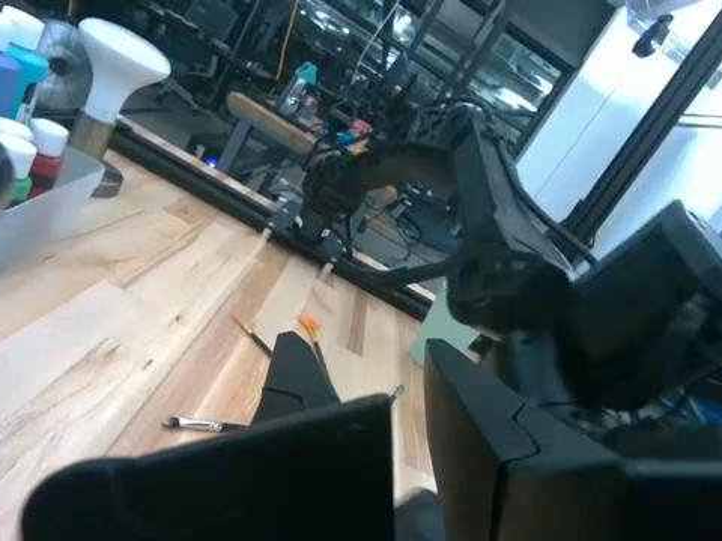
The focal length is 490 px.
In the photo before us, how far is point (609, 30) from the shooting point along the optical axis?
11.893 feet

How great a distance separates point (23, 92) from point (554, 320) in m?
0.44

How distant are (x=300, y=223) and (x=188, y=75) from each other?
3.47 metres

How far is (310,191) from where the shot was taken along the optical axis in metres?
0.73

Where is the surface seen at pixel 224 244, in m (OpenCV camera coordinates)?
(-0.177, -0.034, 0.650)

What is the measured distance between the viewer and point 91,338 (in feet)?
1.24

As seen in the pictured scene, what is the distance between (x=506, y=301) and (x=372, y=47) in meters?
3.55

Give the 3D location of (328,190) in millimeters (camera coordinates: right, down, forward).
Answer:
(-46, -116, 712)

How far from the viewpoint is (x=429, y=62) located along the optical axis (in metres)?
3.45

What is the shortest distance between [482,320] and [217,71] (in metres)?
3.88

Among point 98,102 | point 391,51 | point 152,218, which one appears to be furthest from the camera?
point 391,51

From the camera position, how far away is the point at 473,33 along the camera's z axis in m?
3.38

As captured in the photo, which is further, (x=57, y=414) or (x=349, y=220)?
(x=349, y=220)

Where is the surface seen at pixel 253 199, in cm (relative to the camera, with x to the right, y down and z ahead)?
(-17.4, -11.6, 80.7)

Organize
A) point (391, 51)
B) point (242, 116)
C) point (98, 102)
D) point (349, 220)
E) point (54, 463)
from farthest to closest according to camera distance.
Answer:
point (391, 51) → point (242, 116) → point (349, 220) → point (98, 102) → point (54, 463)

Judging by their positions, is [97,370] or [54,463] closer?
[54,463]

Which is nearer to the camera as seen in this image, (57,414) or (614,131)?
(57,414)

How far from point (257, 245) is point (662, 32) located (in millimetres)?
3991

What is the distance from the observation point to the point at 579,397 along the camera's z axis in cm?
22.3

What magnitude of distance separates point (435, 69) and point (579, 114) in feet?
4.09

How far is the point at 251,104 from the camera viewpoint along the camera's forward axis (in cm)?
188.5

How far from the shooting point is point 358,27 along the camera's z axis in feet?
11.26

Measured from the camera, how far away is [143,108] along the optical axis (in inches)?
144.99
